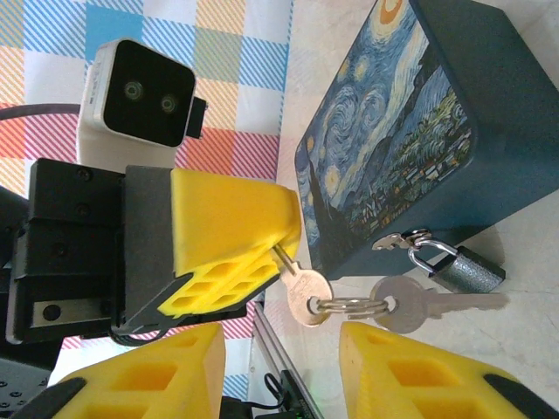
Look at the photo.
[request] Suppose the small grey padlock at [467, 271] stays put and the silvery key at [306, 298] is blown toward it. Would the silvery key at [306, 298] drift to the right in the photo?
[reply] Yes
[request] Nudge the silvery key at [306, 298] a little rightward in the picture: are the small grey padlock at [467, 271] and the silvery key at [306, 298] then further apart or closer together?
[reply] Closer together
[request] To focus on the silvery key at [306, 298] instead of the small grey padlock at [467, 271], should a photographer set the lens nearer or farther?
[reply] Nearer
